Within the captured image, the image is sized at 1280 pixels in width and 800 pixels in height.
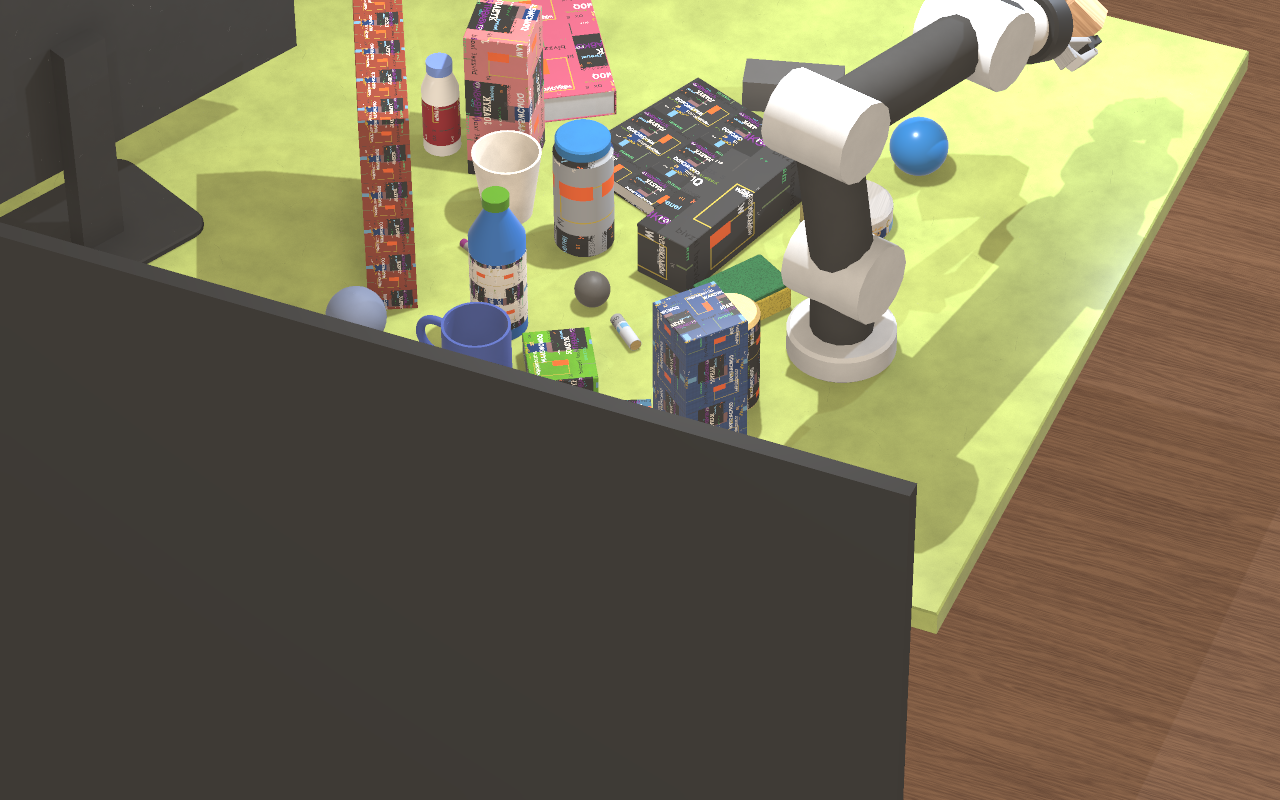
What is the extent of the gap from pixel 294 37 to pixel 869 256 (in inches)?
30.21

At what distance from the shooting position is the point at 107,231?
5327 mm

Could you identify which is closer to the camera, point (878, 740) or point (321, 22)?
point (878, 740)

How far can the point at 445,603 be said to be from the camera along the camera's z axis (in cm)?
499.7

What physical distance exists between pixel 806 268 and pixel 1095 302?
0.361 metres

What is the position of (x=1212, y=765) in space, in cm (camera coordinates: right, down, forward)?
(68.5, 43.7, 573.8)

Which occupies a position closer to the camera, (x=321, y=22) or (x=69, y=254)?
(x=69, y=254)

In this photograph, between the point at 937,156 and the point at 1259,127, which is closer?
the point at 937,156

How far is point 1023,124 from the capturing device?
5.495 metres

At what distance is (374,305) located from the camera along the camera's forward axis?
5.176 m

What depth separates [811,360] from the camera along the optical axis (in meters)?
5.152

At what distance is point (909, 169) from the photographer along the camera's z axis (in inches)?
212.49

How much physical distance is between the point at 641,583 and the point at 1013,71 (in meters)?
0.734

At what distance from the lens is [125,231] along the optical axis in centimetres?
534.6

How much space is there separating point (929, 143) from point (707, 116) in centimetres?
26.9

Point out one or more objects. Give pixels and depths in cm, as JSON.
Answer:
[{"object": "bottle", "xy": [440, 107], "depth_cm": 541.1}]

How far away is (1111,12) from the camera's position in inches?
269.57

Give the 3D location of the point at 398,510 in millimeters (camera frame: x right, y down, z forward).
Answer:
(-248, 114, 4936)
